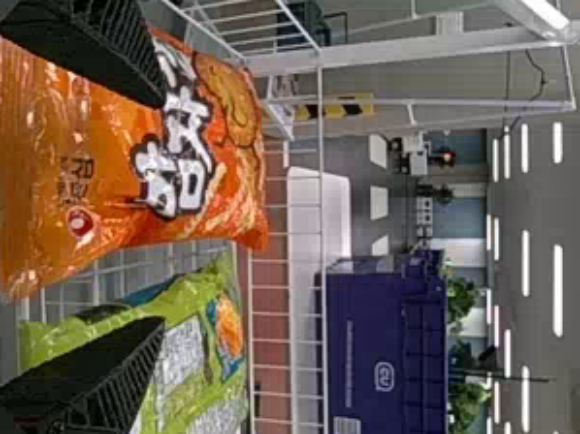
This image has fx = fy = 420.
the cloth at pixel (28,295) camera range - Can't see any cloth.
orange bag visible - Yes.
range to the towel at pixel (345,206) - No towel in view.
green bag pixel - (198,369)
